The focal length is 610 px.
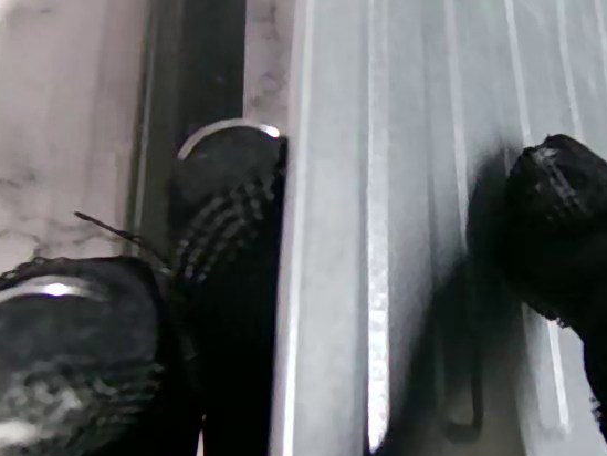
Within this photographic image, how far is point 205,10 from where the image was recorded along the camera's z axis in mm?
158

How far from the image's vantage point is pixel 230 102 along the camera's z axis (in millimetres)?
158

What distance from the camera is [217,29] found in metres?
0.158

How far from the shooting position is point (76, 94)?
159mm

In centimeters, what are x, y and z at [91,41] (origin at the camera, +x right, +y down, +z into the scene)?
(-5.2, -4.7, 16.4)

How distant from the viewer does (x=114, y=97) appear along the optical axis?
0.165 meters

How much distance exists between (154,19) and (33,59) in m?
0.036

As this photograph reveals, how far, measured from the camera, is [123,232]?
16.0 centimetres

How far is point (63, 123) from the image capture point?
15.6 cm

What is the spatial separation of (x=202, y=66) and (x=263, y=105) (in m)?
0.043

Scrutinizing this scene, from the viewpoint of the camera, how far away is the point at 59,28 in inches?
6.26

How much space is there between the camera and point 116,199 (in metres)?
0.160

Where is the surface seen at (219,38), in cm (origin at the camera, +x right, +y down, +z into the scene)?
(-2.0, -4.8, 15.8)

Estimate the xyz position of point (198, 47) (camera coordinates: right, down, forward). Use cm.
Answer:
(-2.5, -4.4, 15.5)
